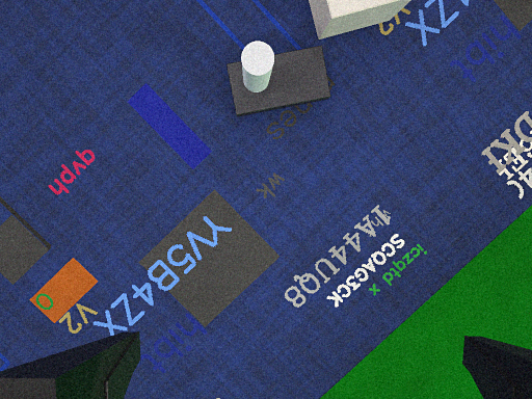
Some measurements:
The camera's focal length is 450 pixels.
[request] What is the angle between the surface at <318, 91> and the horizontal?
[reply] 1°.
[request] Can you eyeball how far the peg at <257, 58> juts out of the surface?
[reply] 68 mm.
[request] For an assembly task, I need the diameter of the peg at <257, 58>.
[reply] 17 mm.
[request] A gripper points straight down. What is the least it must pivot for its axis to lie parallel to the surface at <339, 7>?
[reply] 90°.
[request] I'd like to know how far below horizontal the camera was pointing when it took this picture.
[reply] 83°.
